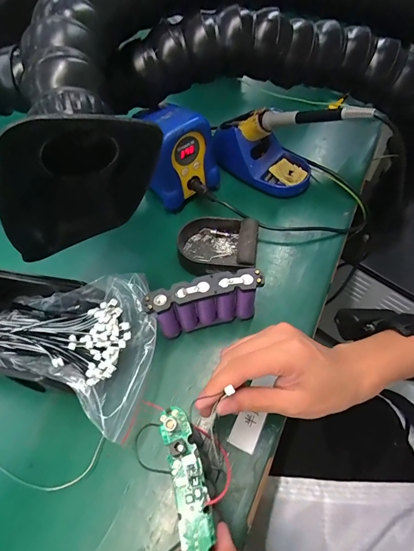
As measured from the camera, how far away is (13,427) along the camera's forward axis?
357mm

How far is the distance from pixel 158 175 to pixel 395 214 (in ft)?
1.988

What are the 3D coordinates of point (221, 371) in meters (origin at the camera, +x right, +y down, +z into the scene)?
(0.011, 0.075, 0.268)

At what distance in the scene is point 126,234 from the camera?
0.496 meters

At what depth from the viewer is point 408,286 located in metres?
0.760

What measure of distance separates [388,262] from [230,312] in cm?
54.2

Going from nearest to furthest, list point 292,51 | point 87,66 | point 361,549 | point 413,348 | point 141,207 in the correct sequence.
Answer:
point 87,66 → point 413,348 → point 361,549 → point 292,51 → point 141,207

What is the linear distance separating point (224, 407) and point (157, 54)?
1.306 feet

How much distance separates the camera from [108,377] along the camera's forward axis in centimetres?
31.3

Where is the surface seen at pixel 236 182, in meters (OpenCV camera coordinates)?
(0.045, -0.144, 0.520)

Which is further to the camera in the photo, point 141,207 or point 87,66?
point 141,207

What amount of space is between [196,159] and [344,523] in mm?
471

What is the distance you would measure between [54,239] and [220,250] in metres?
0.200

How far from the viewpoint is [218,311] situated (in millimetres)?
385

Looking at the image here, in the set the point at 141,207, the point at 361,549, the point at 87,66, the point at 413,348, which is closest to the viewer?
the point at 87,66

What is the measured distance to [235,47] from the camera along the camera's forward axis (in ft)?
1.347

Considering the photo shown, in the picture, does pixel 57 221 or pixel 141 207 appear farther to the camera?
pixel 141 207

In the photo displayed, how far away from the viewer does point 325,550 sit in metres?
0.374

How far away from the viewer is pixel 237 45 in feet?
1.341

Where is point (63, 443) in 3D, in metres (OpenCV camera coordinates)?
(-0.146, 0.170, 0.345)

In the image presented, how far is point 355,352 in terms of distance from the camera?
1.037ft

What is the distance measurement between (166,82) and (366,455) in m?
0.548

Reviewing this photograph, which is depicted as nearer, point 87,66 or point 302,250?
point 87,66
